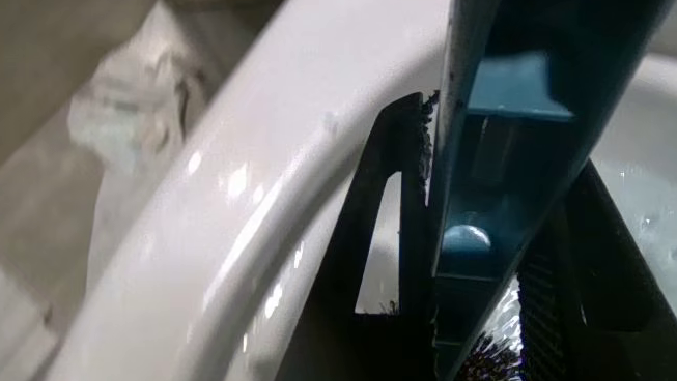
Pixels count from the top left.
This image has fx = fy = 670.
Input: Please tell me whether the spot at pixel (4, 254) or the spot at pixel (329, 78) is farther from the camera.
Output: spot at pixel (4, 254)
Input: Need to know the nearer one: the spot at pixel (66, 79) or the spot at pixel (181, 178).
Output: spot at pixel (181, 178)
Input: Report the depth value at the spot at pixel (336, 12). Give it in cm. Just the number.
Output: 25.2
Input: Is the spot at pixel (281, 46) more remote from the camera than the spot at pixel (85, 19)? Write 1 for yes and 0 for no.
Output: 0
